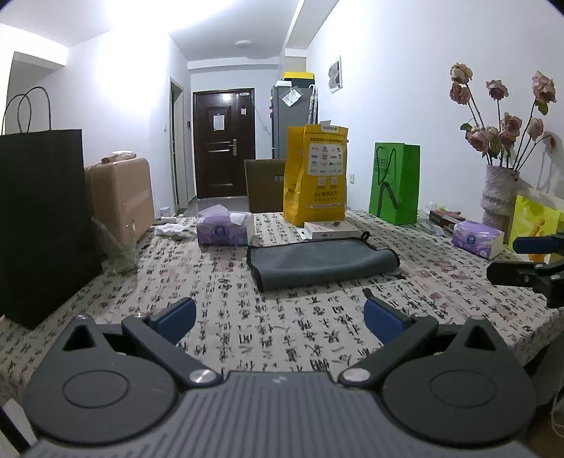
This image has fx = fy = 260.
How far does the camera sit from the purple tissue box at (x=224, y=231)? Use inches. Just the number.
25.2
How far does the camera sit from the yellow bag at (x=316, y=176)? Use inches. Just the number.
29.3
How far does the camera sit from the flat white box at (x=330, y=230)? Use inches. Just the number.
27.5
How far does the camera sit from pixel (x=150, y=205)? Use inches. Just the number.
30.8
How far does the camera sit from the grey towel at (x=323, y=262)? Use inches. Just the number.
20.5
